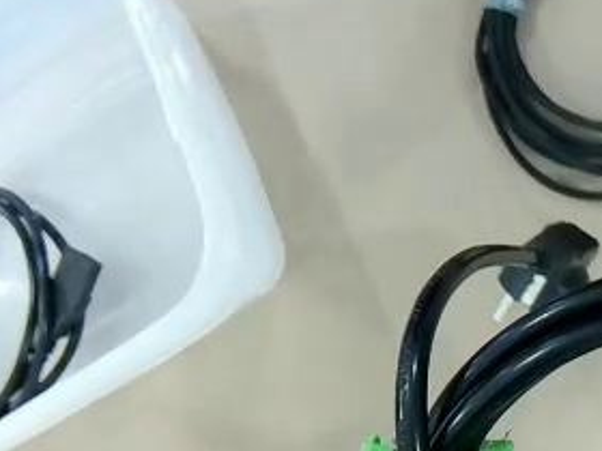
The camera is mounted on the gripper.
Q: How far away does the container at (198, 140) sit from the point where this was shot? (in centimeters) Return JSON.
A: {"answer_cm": 29.4}
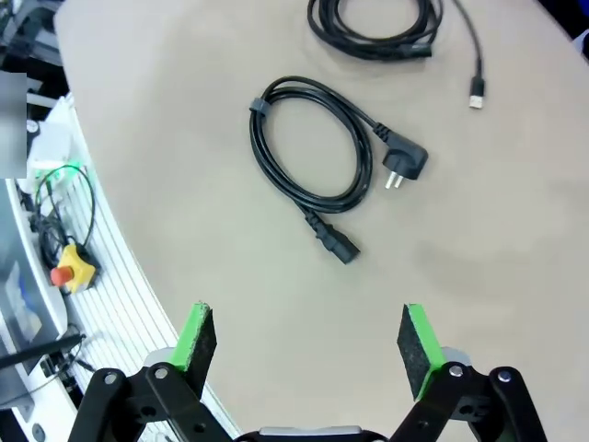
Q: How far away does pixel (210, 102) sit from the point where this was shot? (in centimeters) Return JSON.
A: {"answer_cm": 36.5}
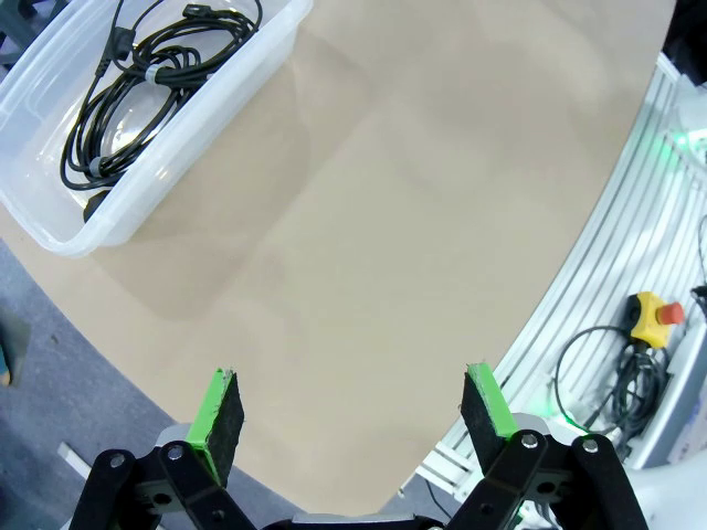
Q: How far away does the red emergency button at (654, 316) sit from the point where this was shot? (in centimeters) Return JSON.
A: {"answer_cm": 53.5}
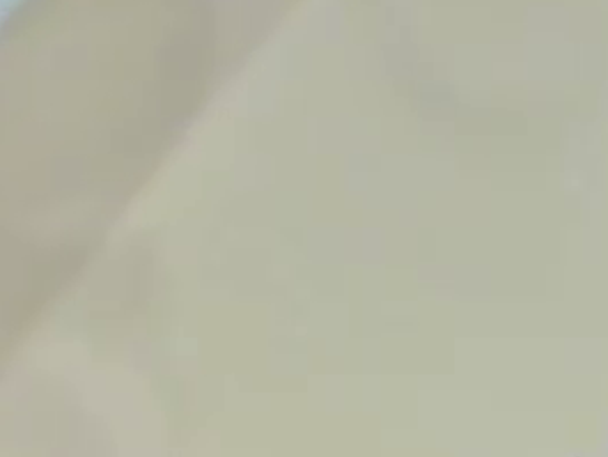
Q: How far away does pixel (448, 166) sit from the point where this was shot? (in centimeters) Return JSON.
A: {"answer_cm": 41.1}
